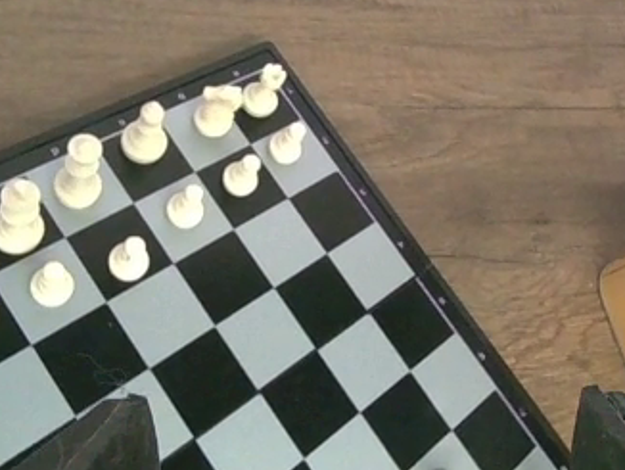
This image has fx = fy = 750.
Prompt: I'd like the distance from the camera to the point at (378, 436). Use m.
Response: 0.328 meters.

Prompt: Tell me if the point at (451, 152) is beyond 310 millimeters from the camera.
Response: Yes.

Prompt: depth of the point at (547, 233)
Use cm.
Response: 42.2 centimeters.

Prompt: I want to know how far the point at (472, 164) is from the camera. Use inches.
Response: 16.6 inches.

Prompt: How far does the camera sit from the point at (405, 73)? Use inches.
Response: 16.9 inches.

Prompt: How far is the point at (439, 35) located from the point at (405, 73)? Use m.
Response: 0.043 meters.

